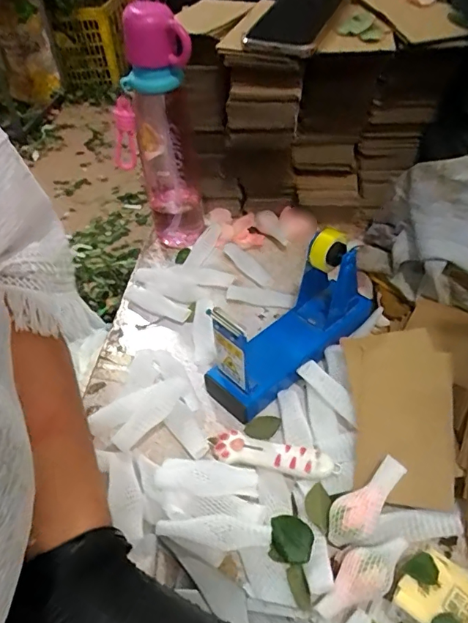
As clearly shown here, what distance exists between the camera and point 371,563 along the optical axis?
0.346 metres

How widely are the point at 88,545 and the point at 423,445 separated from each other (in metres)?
0.301

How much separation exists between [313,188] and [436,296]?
24.8 cm

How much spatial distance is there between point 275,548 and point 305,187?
48.4 cm

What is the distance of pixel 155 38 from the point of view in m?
0.493

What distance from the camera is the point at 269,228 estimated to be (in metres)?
0.689

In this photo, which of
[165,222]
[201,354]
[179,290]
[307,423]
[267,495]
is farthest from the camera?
[165,222]

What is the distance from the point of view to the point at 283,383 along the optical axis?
502 millimetres

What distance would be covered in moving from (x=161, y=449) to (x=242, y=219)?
0.376 m

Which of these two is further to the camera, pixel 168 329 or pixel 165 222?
pixel 165 222

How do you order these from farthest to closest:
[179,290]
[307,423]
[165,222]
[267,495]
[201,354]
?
1. [165,222]
2. [179,290]
3. [201,354]
4. [307,423]
5. [267,495]

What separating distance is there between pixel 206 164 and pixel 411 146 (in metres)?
0.284

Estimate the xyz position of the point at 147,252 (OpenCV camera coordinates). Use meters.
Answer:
(-0.124, -0.084, 0.694)

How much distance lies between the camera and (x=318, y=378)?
0.478 meters

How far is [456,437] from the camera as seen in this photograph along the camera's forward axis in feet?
1.359

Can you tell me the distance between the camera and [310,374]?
482 mm

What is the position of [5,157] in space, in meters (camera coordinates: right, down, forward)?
(-0.128, -0.087, 0.273)

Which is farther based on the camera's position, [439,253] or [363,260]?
[363,260]

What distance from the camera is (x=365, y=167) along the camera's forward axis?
68.4 cm

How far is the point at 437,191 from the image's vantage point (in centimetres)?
51.7

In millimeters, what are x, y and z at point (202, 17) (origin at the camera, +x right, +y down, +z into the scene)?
(-46, -434, 718)

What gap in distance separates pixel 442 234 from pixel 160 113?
1.142 feet
